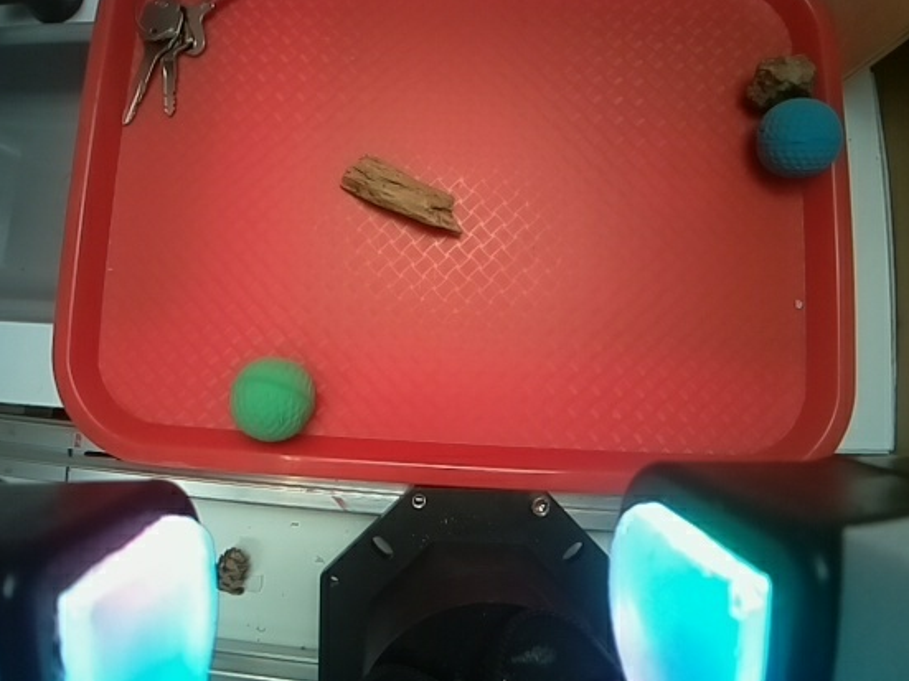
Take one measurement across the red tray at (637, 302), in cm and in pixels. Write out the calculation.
Physical span ≈ 43.8 cm
Edges: (73, 183), (848, 222)
Span in pixels = √((848 - 73)² + (222 - 183)²) = 776 px
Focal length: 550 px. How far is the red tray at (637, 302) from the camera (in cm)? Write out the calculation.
Distance from the camera = focal length × physical span / span in pixels = 550 × 43.8 / 776 = 31.0 cm
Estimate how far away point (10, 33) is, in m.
0.340
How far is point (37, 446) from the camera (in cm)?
31.8
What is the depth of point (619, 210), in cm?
30.5
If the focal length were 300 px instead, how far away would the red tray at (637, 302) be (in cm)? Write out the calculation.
Distance from the camera = focal length × physical span / span in pixels = 300 × 43.8 / 776 = 16.9 cm
